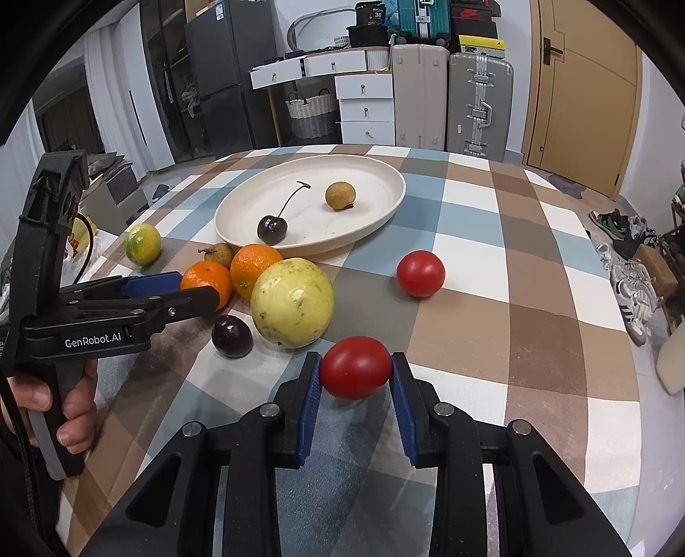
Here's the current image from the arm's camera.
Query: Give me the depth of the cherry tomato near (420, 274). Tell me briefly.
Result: 18.8 centimeters.
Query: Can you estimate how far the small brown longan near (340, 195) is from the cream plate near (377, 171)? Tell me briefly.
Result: Roughly 9.0 centimeters.
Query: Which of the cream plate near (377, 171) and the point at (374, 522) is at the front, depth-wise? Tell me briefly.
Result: the point at (374, 522)
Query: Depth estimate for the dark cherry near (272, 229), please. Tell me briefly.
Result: Looks like 25.0 centimeters.
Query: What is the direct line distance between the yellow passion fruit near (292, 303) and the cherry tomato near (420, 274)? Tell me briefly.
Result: ~9.4 centimeters
